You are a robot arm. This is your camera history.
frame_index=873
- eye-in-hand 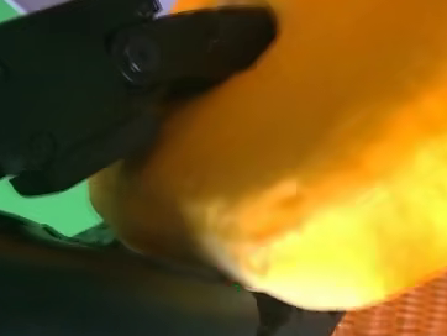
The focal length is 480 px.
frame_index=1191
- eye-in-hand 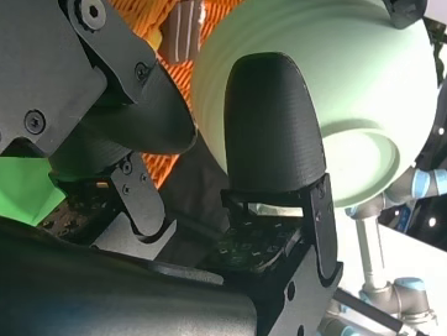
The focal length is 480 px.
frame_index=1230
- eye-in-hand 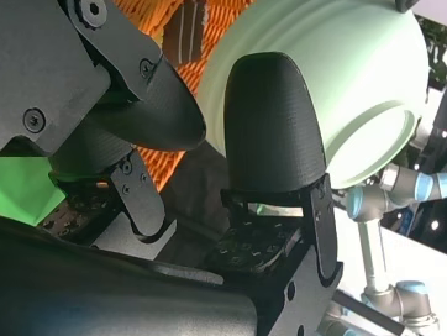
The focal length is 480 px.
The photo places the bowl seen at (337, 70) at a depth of 31.8cm.
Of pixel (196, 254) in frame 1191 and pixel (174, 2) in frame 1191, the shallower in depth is pixel (174, 2) in frame 1191.
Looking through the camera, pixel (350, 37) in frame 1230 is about 31.8cm away.
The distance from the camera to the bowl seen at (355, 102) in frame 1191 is 30.2cm.
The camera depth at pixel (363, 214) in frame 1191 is 168.3cm.
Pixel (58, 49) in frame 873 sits 7.4cm from the camera.
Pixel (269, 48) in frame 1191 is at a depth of 32.0cm.
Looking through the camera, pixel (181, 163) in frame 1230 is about 103.4cm away.
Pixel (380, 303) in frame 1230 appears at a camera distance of 172.2cm.
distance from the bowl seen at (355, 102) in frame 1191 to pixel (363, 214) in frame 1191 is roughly 145.9cm
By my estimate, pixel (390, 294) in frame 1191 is 173.1cm from the camera.
